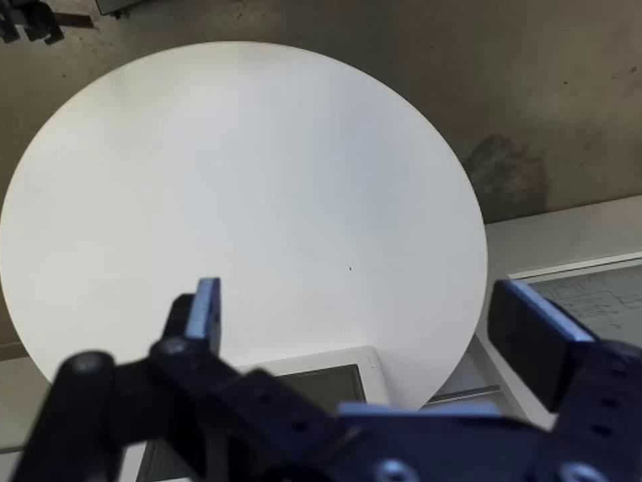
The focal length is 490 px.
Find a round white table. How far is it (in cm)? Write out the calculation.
Pixel: (233, 187)
Endpoints: (4, 200), (484, 236)
Span in the image = √((484 - 4)² + (236 - 200)²) = 481 px
True span ≈ 86.1 cm
Distance = focal length · true span / span in the image = 490 · 86.1 / 481 = 87.7 cm
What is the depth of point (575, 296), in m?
1.307
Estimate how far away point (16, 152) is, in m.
1.597
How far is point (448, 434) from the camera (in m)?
0.091
